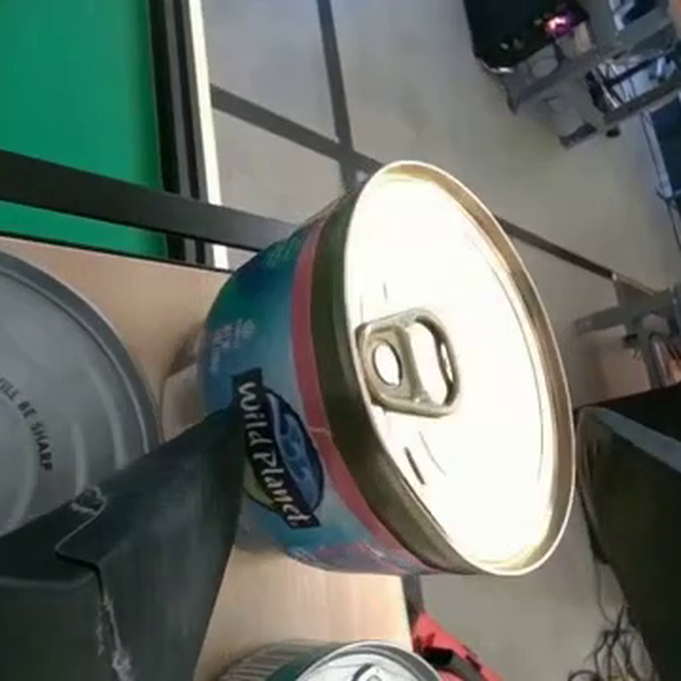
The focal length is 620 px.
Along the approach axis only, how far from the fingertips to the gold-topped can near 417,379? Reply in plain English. To be level with the gold-topped can near 417,379, the gripper must still advance 1.5cm.
